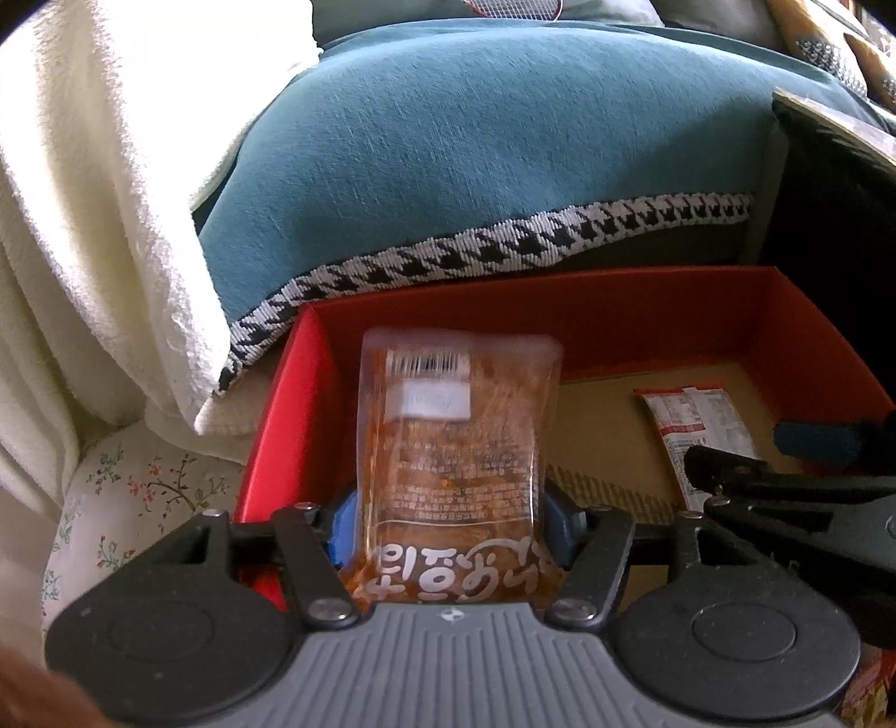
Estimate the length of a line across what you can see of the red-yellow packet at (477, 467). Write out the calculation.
Physical size ~ 6.0 cm
Edges: (357, 467), (543, 467)
Size in pixels = 543 - 357 = 186 px
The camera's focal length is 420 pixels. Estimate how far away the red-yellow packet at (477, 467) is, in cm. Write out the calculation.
Distance = focal length * physical size / size in pixels = 420 * 6.0 / 186 = 13.5 cm
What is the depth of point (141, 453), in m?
0.219
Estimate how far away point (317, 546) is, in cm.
8.1
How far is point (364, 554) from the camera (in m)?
0.118
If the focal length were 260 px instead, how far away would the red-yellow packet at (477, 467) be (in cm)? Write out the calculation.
Distance = focal length * physical size / size in pixels = 260 * 6.0 / 186 = 8.4 cm
